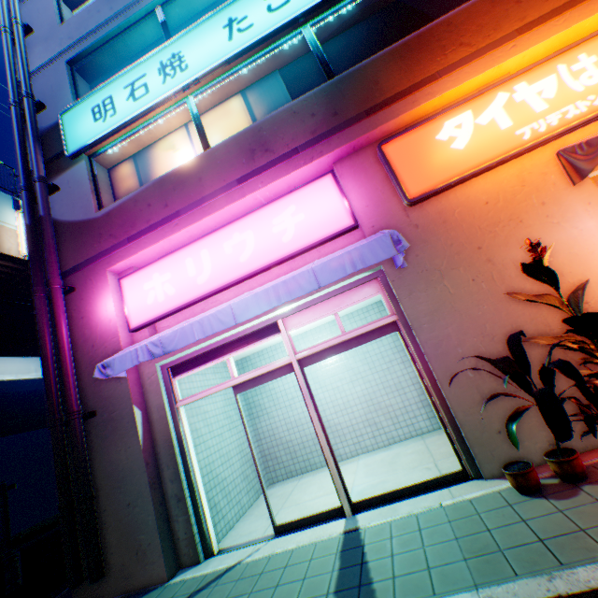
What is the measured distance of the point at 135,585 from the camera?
15.2 ft

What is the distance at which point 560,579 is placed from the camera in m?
2.21

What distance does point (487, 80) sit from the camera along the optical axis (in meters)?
4.87

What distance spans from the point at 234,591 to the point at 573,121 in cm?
776

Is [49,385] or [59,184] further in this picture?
[59,184]

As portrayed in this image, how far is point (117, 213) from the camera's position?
616 centimetres

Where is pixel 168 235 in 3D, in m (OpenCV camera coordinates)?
(-2.49, -1.20, 5.71)

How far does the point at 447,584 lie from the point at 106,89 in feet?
33.2

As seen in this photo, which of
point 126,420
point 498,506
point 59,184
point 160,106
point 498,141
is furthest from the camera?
point 59,184

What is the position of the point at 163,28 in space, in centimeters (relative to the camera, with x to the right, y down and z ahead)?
(-319, -635, 702)

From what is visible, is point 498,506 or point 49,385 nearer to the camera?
point 498,506

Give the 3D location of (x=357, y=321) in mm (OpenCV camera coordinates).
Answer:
(1525, 598, 7809)

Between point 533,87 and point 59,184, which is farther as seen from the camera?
point 59,184

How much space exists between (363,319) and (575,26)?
6.18 m

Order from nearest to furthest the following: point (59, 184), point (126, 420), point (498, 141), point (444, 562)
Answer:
point (444, 562), point (498, 141), point (126, 420), point (59, 184)

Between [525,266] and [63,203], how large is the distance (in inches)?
342

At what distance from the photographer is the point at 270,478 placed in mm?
7648

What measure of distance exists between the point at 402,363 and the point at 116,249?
22.5 feet

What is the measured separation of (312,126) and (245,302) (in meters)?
3.41

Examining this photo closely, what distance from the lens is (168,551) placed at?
4.70 meters

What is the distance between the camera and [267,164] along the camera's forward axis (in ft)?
17.8

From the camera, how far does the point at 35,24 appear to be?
8.25 m

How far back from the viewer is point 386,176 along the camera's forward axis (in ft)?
16.7
